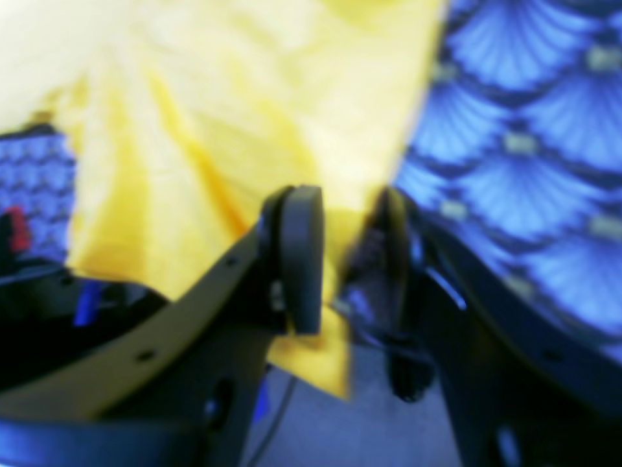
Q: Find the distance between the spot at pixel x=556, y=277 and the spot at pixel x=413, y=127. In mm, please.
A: 57mm.
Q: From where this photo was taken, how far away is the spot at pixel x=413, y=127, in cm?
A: 10.3cm.
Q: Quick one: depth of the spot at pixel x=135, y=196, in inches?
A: 7.5in.
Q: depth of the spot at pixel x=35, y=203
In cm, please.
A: 28.3cm.
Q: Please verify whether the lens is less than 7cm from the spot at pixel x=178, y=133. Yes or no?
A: No.
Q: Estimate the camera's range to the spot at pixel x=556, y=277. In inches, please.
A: 3.4in.
